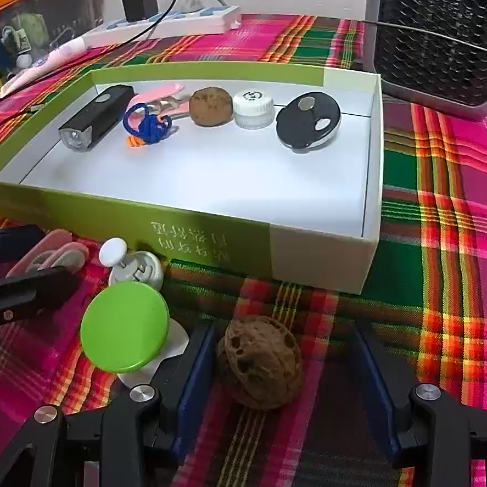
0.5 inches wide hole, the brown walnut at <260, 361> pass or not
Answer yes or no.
no

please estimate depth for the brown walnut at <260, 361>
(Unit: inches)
roughly 3.8 inches

